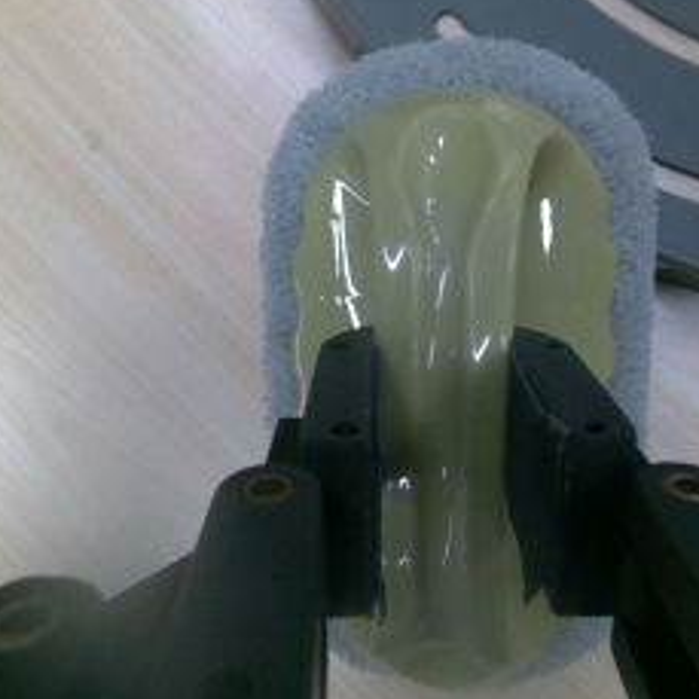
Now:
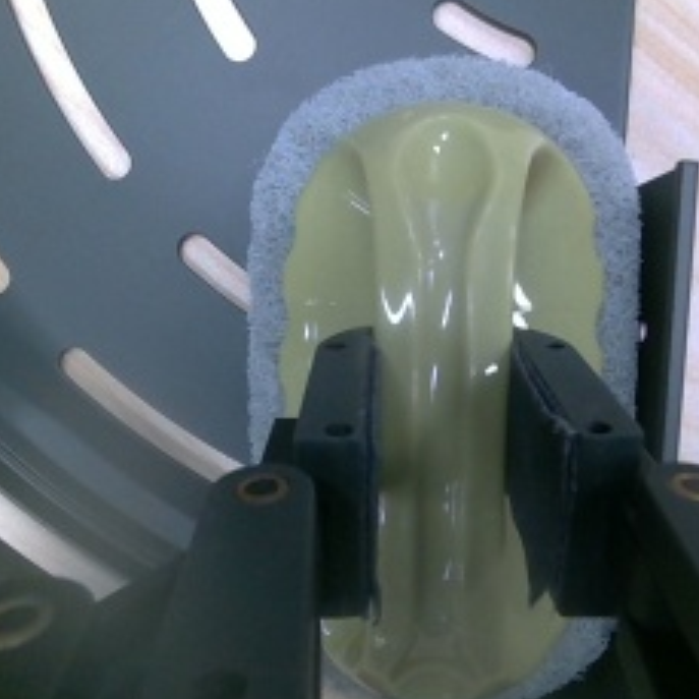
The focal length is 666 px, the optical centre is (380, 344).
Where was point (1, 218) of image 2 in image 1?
out of view
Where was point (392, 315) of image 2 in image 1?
moved
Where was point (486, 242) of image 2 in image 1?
moved
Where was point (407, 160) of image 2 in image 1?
moved
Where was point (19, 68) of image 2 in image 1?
out of view
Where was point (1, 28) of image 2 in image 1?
out of view
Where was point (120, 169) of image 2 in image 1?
out of view
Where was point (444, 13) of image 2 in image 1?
out of view
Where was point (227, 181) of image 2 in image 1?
out of view
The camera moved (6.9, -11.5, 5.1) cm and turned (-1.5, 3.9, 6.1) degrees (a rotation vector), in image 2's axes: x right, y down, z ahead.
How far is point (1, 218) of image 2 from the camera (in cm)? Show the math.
In image 1: out of view, so can't triangulate
Depth ≈ 15.8 cm
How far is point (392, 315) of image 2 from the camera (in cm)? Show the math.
In image 1: it moved, so can't triangulate
Depth ≈ 9.7 cm
